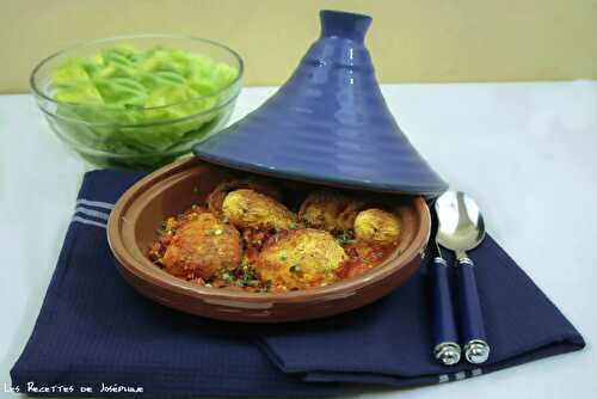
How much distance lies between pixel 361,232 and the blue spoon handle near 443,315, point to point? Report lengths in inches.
I'd say 4.0 in.

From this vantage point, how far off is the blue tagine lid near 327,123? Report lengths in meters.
It's 0.841 m away.

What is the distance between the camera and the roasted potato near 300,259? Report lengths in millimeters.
I'd estimate 763 mm.

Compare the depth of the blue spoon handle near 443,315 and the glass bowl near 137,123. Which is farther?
That would be the glass bowl.

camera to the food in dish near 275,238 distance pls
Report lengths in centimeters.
79.8 cm from the camera.

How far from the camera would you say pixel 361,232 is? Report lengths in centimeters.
About 81.3 cm.

